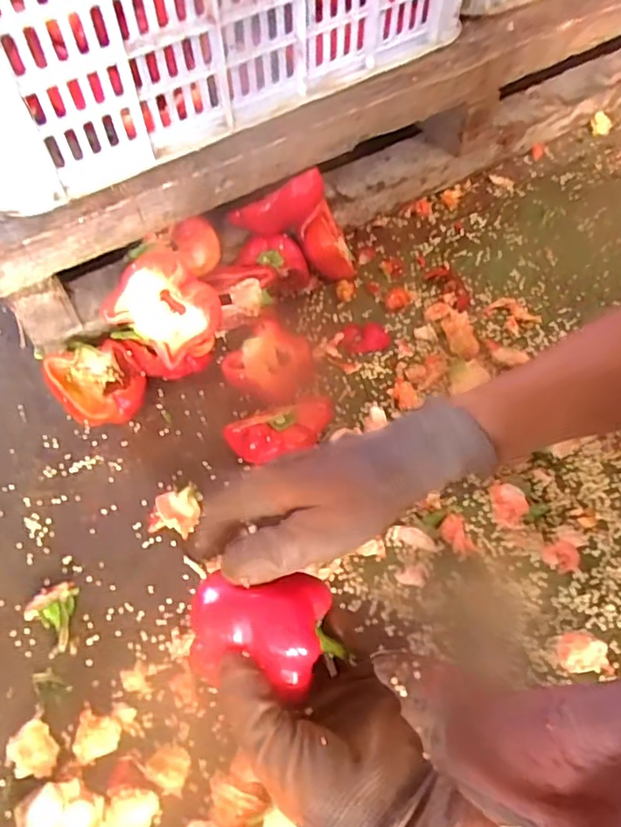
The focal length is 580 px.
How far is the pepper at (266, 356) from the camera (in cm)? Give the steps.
Edges: (300, 335), (243, 393)
Physical size ≈ 8.0 cm
Size in pixels = sqrt((300 - 243)^2 + (393 - 335)^2) = 81 px
Distance from the camera = focal length * physical size / size in pixels = 580 * 8.0 / 81 = 57.3 cm
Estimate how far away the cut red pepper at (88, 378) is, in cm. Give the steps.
Edges: (44, 378), (147, 378)
Physical size ≈ 9.9 cm
Size in pixels = 147 - 44 = 103 px
Distance from the camera = focal length * physical size / size in pixels = 580 * 9.9 / 103 = 55.7 cm
